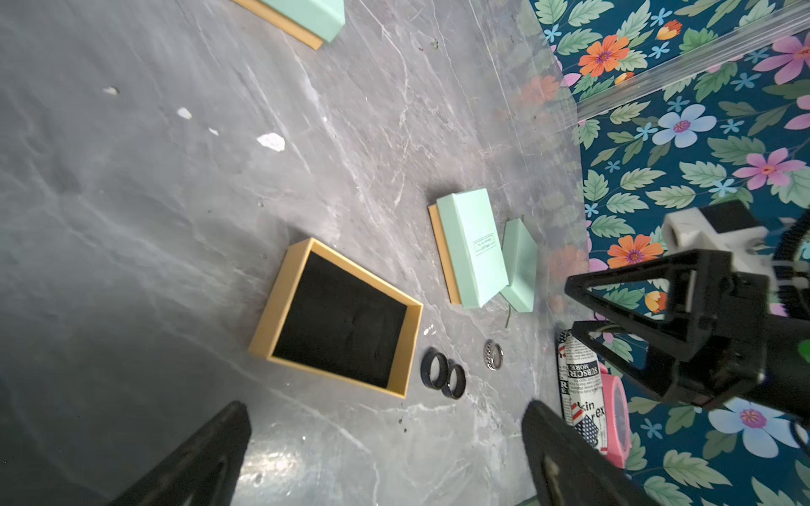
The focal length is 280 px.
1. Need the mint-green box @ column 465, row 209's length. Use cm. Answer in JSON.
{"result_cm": 7.7}
